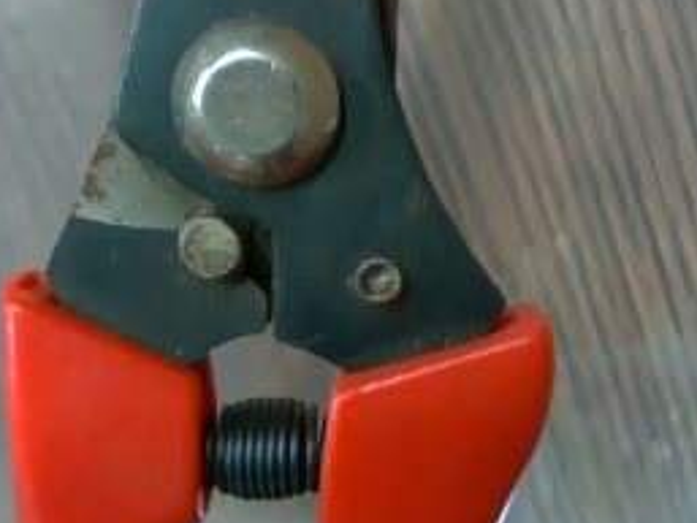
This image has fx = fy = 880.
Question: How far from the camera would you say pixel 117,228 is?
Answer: 0.079 meters, roughly.

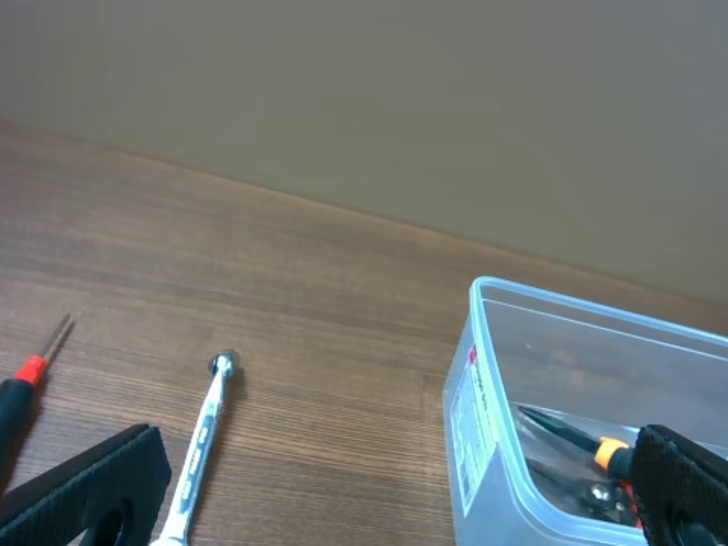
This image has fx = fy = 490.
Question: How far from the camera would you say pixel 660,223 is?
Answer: 0.599 meters, roughly.

